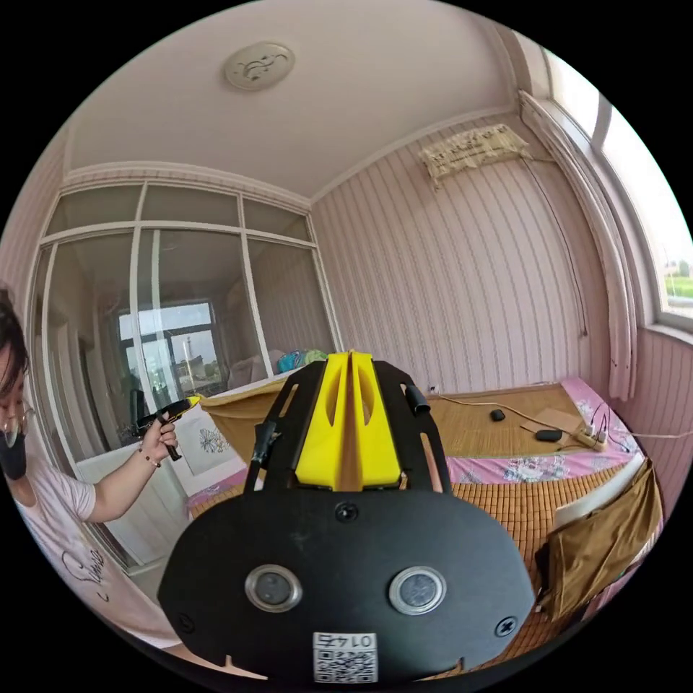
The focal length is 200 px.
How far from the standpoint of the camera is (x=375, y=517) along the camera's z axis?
41 millimetres

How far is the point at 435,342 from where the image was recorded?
1.673m

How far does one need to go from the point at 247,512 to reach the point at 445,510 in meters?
0.054

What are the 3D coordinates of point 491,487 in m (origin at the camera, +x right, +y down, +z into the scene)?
(0.588, 0.556, 0.585)

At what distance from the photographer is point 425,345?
1.743 metres

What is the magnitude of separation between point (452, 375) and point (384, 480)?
5.924 ft

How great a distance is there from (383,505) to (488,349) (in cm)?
174.3

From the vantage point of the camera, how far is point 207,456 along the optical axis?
1.149 meters

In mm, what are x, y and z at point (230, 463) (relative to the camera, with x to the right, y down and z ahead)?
(-885, 841, 1240)

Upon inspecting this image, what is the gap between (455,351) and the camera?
1.565m

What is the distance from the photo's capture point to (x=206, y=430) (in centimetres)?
119.7

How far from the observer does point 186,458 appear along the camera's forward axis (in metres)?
1.052

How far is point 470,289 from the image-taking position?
1402mm

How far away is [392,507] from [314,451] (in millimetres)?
33

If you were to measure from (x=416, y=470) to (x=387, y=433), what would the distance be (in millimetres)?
17

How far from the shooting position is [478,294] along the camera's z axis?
4.476ft

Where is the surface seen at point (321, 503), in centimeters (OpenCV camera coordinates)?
(-0.7, 4.0, 4.5)

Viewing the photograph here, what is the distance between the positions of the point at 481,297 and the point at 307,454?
5.716ft
